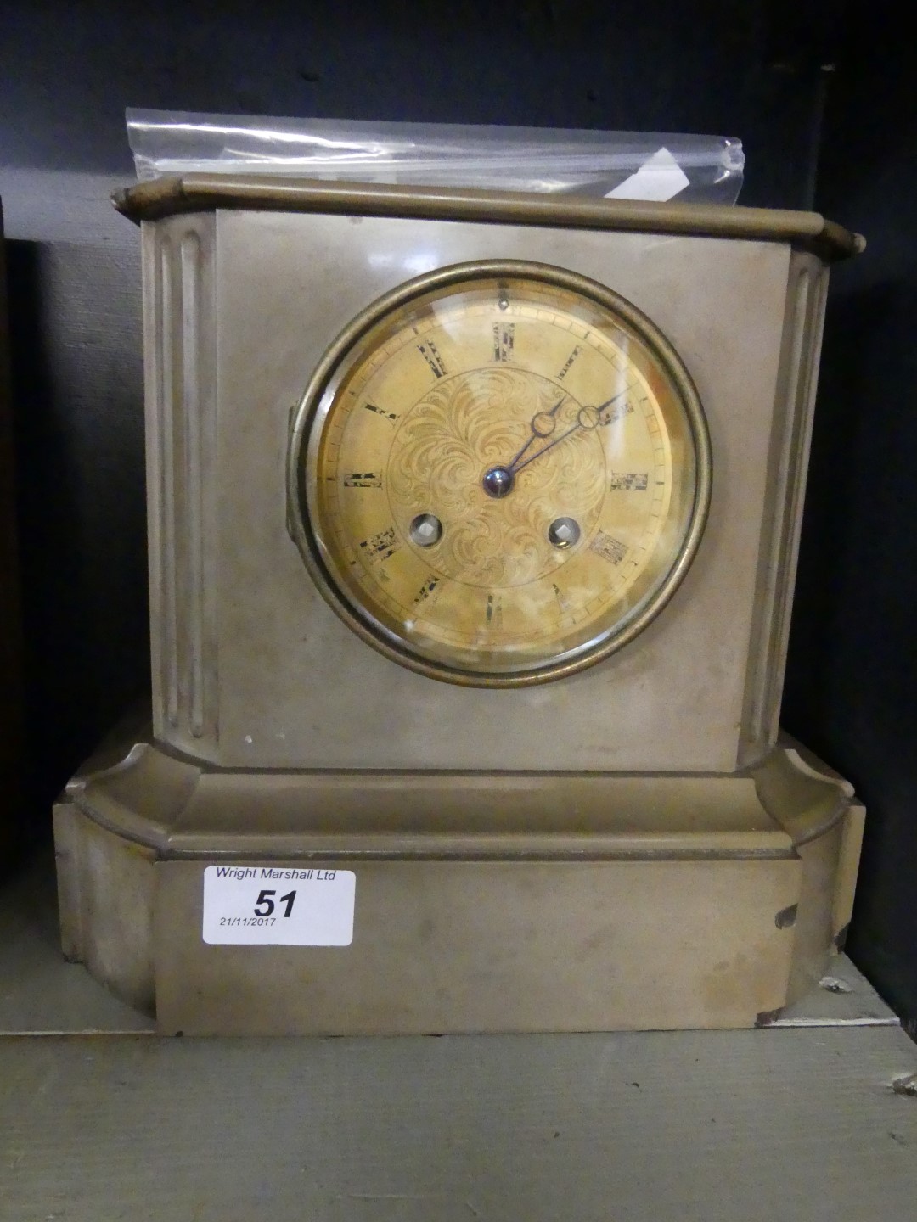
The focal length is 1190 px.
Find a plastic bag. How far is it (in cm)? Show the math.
Position in the image: (441, 154)
Endpoints: (132, 139), (739, 169)
Size in pixels = √((739 − 132)² + (169 − 139)²) = 608 px
Real size ≈ 17.4 cm
Depth = focal length × real size ÷ size in pixels = 1190 × 17.4 ÷ 608 = 34.1 cm
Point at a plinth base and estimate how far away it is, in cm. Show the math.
Position in the image: (464, 894)
Endpoints: (61, 888), (850, 894)
Size in pixels = √((850 − 61)² + (894 − 888)²) = 789 px
Real size ≈ 21.3 cm
Depth = focal length × real size ÷ size in pixels = 1190 × 21.3 ÷ 789 = 32.1 cm
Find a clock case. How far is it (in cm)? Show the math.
Position in the image: (416, 768)
Endpoints: (422, 193), (489, 1024)
Size in pixels = √((489 − 422)² + (1024 − 193)²) = 834 px
Real size ≈ 22.6 cm
Depth = focal length × real size ÷ size in pixels = 1190 × 22.6 ÷ 834 = 32.2 cm
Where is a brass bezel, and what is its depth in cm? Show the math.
Position in the image: (313, 410)
Endpoints: (288, 524), (702, 410)
Size in pixels = √((702 − 288)² + (524 − 410)²) = 429 px
Real size ≈ 11.4 cm
Depth = focal length × real size ÷ size in pixels = 1190 × 11.4 ÷ 429 = 31.6 cm
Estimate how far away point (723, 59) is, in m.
0.405
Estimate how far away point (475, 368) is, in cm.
31.8
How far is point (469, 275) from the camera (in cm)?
31.0
